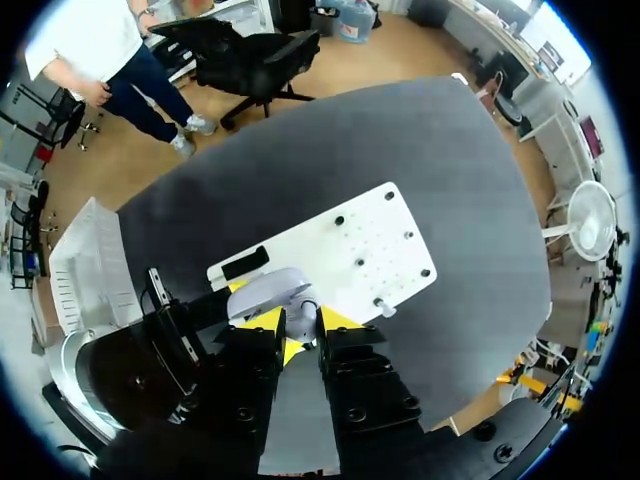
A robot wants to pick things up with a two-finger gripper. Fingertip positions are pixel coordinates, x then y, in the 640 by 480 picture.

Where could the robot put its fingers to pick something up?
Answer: [[372, 317], [389, 295]]

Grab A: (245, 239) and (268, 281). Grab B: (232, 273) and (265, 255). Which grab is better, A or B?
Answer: A

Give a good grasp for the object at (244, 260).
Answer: [[241, 250], [256, 279]]

